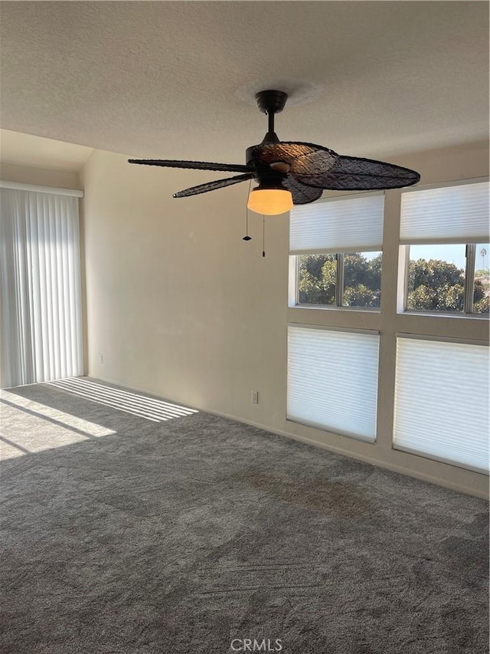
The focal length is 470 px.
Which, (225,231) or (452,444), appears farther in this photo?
(225,231)

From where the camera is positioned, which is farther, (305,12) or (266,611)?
(266,611)

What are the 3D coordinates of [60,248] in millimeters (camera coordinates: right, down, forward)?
(-2529, -1078, 6359)

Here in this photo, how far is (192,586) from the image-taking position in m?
2.22

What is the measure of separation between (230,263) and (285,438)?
177 cm

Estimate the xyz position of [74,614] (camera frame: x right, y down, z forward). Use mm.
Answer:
(-745, 1255, 2033)

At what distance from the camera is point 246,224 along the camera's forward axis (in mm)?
4430

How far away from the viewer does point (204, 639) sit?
1900mm

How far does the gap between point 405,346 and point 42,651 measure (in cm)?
284

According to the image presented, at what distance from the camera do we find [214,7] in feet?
5.09

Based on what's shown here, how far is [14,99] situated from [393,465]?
3.44 meters

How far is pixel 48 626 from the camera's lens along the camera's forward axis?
1.96 meters

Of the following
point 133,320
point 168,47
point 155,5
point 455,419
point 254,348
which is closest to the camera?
point 155,5

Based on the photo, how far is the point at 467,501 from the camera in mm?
3080

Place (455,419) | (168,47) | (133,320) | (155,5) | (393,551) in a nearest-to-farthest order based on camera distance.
(155,5) → (168,47) → (393,551) → (455,419) → (133,320)

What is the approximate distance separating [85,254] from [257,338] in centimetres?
340

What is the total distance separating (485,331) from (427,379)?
1.80 ft

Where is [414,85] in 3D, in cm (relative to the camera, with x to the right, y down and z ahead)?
(80, -114, 220)

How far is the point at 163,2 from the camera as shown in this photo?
1.52 m

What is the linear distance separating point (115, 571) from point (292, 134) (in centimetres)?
275

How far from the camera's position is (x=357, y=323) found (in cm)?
374

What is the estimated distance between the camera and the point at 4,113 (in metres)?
2.57

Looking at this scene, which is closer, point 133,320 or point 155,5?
point 155,5
